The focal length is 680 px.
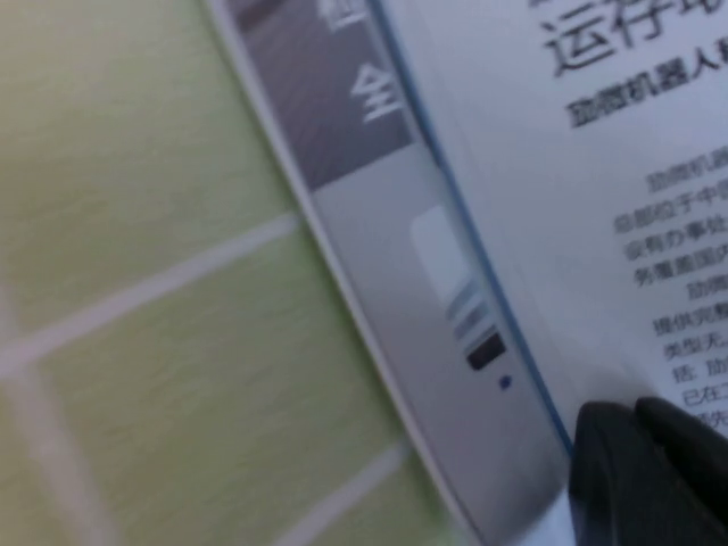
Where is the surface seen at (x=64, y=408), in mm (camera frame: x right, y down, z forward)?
(-44, 19, 104)

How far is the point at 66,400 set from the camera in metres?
0.104

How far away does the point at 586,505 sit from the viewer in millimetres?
105

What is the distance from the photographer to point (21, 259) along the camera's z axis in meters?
0.104

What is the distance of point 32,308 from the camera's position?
0.103m

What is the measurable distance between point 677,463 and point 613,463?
0.010 meters

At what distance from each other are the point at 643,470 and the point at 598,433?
0.012 meters

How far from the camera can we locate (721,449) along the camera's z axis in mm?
93

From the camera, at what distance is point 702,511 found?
79 millimetres

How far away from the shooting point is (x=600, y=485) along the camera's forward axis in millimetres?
96

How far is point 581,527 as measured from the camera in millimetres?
107

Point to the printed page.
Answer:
[638, 206]

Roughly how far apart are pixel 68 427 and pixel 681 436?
0.292 feet

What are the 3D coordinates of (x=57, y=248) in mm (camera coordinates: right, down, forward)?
(-46, -5, 106)
